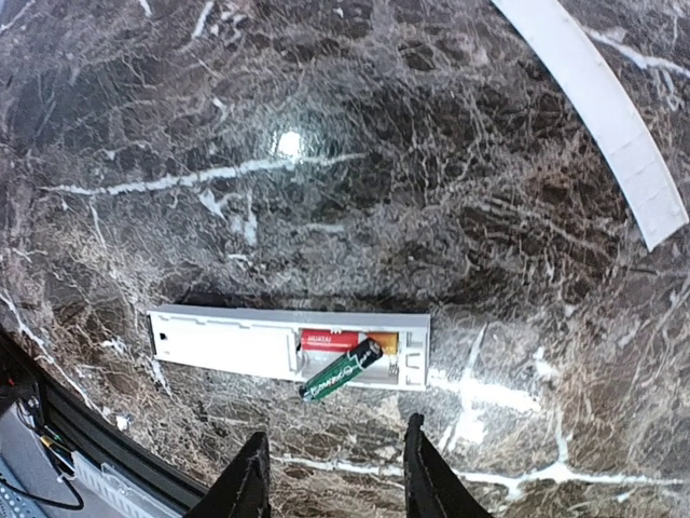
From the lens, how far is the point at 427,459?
0.075 meters

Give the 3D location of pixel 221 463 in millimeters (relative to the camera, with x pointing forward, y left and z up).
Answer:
(218, 77, -139)

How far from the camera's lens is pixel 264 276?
0.618 ft

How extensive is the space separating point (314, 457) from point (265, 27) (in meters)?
0.243

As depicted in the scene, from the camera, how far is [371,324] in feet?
0.508

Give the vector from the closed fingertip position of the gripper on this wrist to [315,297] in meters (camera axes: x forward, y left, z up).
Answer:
(0.088, 0.010, 0.034)

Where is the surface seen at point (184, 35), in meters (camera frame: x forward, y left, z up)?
(0.186, 0.093, 0.139)

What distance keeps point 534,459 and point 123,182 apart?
295mm

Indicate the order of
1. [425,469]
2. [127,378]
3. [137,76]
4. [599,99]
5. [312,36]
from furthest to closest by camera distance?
[127,378], [137,76], [312,36], [599,99], [425,469]

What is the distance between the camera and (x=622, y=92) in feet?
0.398

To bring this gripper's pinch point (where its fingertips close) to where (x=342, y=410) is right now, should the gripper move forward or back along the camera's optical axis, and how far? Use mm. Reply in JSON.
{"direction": "forward", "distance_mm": 92}

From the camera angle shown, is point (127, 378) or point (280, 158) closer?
point (280, 158)

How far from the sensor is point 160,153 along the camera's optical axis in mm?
200

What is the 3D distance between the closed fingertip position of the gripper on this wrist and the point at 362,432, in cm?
10.0

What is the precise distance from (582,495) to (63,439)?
46.4cm

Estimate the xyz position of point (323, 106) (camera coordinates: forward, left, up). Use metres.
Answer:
(0.168, 0.005, 0.074)

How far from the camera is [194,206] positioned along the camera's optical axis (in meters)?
0.197

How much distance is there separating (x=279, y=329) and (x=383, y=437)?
0.271 ft

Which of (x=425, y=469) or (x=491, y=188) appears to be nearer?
(x=425, y=469)

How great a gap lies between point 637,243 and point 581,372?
67mm

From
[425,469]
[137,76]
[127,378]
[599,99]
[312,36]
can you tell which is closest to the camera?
[425,469]

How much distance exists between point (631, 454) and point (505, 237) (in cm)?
14.8

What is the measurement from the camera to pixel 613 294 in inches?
5.42

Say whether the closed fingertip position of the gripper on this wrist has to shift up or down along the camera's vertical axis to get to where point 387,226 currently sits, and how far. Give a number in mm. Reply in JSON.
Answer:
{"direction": "up", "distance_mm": 67}

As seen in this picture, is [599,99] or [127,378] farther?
[127,378]

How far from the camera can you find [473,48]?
0.143m

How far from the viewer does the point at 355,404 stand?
0.183m
